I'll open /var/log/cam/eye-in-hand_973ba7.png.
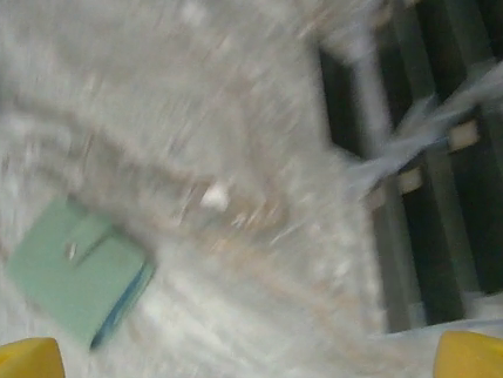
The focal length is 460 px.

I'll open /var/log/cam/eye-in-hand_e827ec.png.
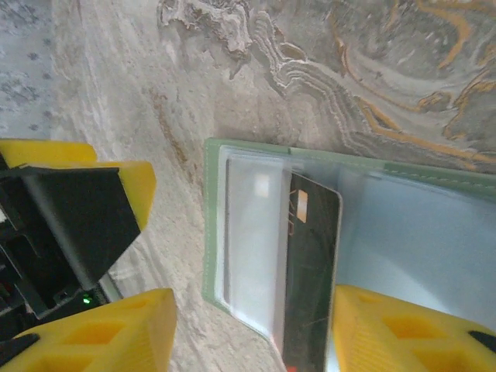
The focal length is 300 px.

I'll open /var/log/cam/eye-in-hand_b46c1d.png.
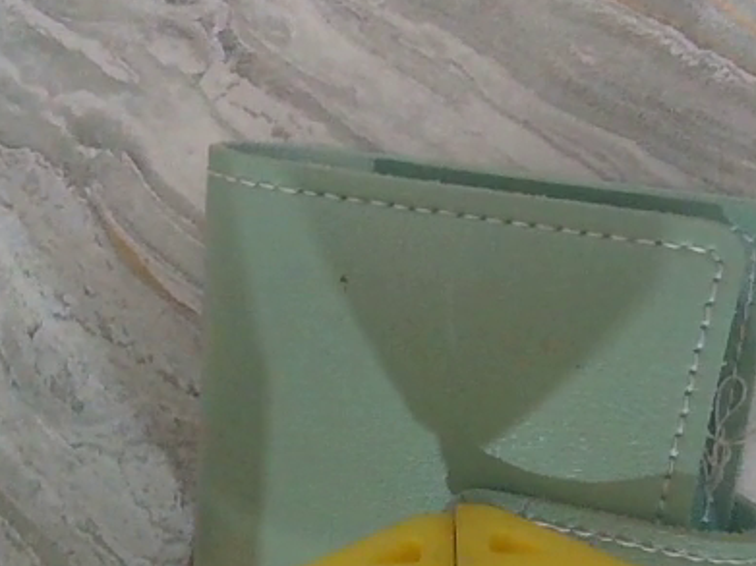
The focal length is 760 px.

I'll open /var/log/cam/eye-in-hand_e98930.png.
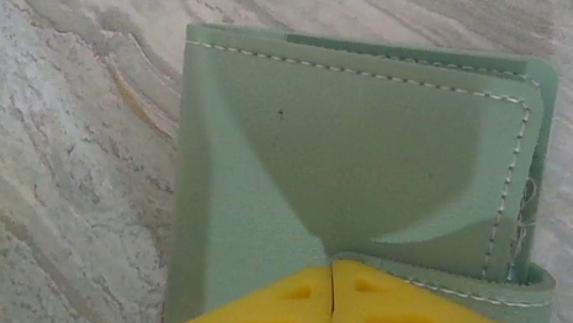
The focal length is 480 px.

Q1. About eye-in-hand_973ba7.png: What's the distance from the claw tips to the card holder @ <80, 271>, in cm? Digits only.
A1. 28.4

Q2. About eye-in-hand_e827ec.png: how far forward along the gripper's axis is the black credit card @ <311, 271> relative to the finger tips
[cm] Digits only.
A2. 2.7

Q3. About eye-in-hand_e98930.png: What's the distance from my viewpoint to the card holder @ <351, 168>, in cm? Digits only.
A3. 9.3

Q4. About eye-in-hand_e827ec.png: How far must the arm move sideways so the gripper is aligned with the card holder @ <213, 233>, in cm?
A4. 2.3 to the left

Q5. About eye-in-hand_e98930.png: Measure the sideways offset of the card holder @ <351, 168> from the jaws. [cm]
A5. 0.4 to the right

